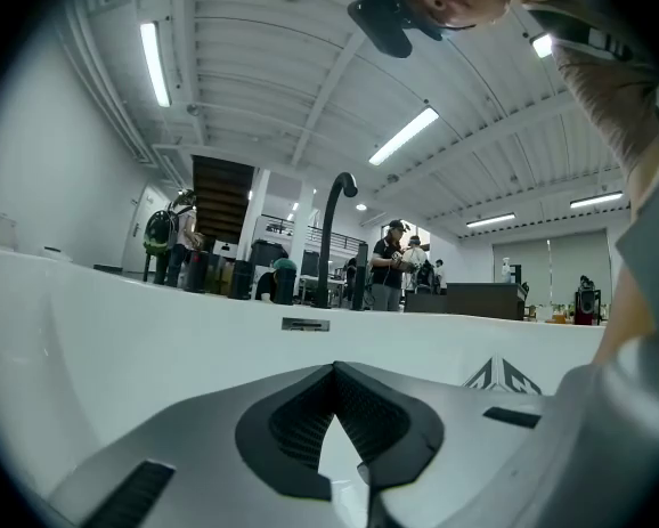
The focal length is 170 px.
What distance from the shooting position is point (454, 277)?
5052 mm

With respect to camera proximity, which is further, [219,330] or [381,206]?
[381,206]

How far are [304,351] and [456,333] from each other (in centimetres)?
66.2

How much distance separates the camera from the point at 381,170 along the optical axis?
3.030m

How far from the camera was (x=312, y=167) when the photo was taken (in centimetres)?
321.7

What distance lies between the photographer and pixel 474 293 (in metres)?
0.878

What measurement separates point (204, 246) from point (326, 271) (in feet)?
13.022

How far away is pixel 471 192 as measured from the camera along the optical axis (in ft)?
9.513

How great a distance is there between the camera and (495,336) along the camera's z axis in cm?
49.3

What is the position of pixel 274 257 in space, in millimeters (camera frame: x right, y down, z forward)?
(-1008, -130, 3074)

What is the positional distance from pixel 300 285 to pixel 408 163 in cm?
289.6

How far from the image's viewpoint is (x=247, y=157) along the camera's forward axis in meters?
2.701

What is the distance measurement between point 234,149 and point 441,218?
16.658 feet

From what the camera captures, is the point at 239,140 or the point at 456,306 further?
the point at 239,140

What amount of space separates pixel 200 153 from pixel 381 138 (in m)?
3.173

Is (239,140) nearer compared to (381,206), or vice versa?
(239,140)

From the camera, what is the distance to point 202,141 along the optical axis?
2268 millimetres

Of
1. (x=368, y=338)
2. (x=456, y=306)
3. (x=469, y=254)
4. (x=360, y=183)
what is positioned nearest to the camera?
(x=368, y=338)

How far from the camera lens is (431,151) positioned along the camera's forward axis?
2259mm

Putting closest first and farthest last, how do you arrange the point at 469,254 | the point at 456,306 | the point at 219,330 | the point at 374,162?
the point at 219,330 → the point at 456,306 → the point at 374,162 → the point at 469,254

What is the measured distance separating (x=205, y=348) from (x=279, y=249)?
2961 millimetres

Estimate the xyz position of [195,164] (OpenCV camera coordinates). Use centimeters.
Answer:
(-271.1, -203.5, 277.2)

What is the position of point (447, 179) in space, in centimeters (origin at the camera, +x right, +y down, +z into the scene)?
(228.5, -170.2, 279.3)
